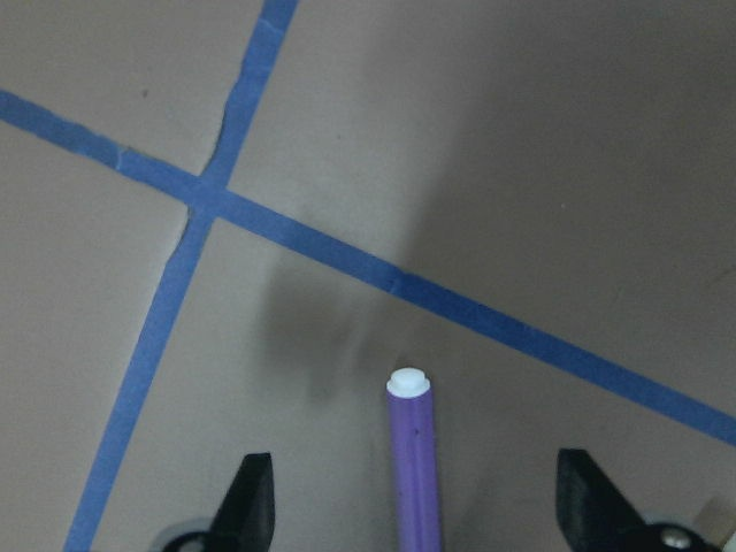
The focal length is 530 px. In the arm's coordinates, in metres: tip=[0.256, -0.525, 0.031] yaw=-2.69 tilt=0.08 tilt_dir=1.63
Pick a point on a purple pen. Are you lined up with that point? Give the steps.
Purple pen: pixel (409, 393)
Going straight down, the gripper lands at: (409, 431)
Gap right in the image: about 0.000 m
Gap up in the image: about 0.014 m
Image right, in the arm's axes = (cos(yaw), sin(yaw)) = (cos(-2.69), sin(-2.69)) = (-0.900, -0.436)
Image up, in the arm's axes = (-sin(yaw), cos(yaw)) = (0.436, -0.900)
Move = gap right * image right + gap up * image up = 0.000 * (-0.900, -0.436) + 0.014 * (0.436, -0.900) = (0.006, -0.013) m
Target = tip + move = (0.256, -0.525) + (0.006, -0.013) = (0.262, -0.538) m
Length of the move = sqrt(0.006^2 + (-0.013)^2) = 0.014 m
Lined up (within 0.02 m)? 0.014 < 0.02, so yes
